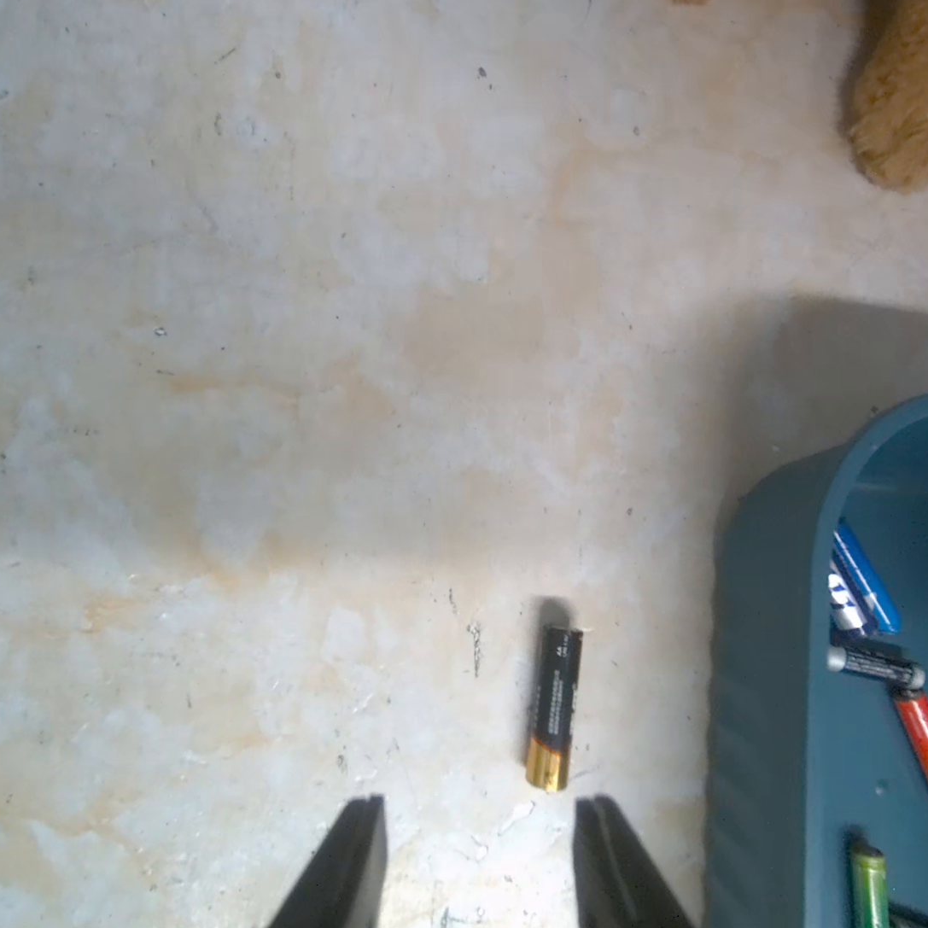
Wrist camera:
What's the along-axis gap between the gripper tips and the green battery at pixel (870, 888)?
6.0 centimetres.
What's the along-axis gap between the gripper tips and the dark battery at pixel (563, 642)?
8.6 centimetres.
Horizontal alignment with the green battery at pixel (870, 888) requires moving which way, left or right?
Right.
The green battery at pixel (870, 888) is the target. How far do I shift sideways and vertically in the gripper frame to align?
13.4 centimetres right and 11.8 centimetres down.
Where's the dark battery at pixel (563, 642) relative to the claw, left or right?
Right.
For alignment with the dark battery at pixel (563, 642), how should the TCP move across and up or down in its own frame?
2.3 centimetres right and 3.6 centimetres down.
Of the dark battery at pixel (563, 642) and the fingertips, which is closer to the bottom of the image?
The fingertips.
